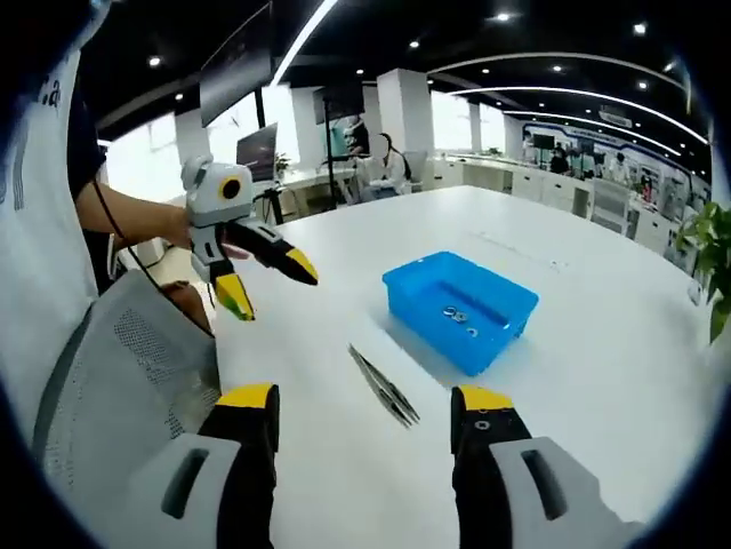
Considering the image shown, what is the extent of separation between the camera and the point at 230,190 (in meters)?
0.216

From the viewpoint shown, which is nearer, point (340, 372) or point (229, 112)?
point (340, 372)

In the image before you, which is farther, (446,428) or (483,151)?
(483,151)

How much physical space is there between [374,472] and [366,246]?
1.446 ft

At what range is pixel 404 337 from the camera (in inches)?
11.04

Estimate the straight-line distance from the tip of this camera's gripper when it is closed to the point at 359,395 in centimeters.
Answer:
10.5

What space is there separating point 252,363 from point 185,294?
2.234 feet

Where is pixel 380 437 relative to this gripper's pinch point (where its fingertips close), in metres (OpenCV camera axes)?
(0.008, 0.072, 0.050)

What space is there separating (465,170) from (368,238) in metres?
2.963

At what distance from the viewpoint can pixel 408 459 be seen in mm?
155

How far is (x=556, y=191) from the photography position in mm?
1735

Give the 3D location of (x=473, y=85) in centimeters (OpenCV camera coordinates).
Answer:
(223.1, -410.8, 347.1)

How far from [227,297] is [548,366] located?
14.22 inches

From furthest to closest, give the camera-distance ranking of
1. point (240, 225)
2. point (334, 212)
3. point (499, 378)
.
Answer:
point (334, 212) > point (240, 225) > point (499, 378)

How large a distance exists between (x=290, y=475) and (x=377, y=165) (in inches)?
98.69

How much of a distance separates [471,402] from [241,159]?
1.097m

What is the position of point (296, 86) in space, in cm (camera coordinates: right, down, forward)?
(-128.0, -349.8, 317.8)

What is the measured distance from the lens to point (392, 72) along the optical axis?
10.102 feet

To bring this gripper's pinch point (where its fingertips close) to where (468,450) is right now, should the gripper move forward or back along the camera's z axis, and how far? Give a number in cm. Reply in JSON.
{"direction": "back", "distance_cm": 4.1}

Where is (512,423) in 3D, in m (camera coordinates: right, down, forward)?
(0.075, 0.075, 0.093)

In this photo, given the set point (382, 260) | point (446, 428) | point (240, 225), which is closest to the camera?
point (446, 428)

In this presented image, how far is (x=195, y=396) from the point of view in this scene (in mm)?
208

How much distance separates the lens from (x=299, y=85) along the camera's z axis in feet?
10.399

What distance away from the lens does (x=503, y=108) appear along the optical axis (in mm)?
4242

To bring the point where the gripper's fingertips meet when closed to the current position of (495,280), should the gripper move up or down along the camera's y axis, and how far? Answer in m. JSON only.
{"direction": "up", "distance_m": 0.061}

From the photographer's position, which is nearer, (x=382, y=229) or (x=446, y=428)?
(x=446, y=428)

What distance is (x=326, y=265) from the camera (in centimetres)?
46.1
